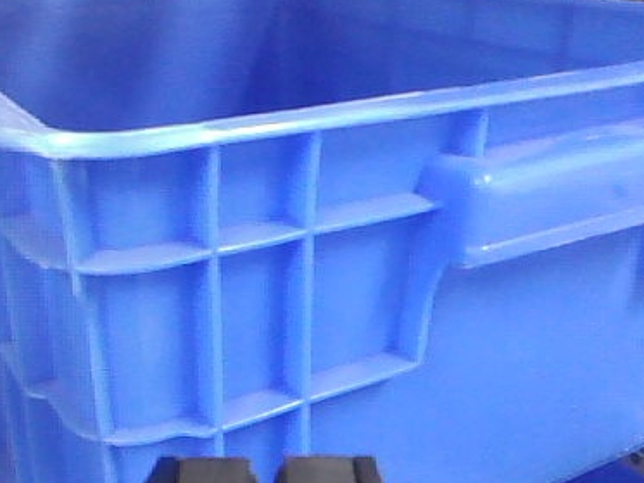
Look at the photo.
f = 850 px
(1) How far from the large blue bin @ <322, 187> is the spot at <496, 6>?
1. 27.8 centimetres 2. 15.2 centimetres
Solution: 1
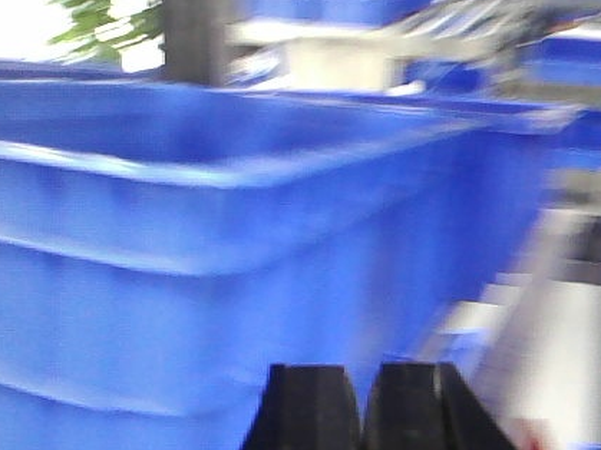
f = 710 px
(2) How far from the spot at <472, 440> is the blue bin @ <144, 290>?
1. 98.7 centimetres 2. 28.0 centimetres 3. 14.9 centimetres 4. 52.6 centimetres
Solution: 3
